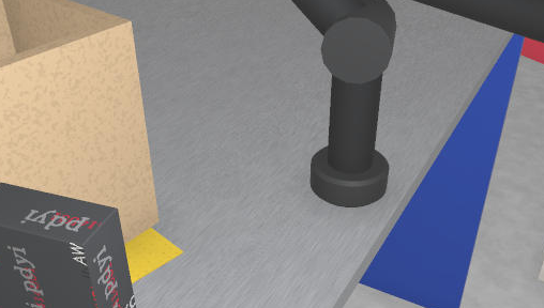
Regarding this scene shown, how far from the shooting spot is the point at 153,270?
1.915 feet

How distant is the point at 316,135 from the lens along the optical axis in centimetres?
79.8

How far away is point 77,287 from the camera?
1.176 ft

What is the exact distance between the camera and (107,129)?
0.55 metres

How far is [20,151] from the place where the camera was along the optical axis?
48.4 cm

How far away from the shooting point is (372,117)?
63.0 cm

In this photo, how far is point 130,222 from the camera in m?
0.61

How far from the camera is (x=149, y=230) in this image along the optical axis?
0.63 metres
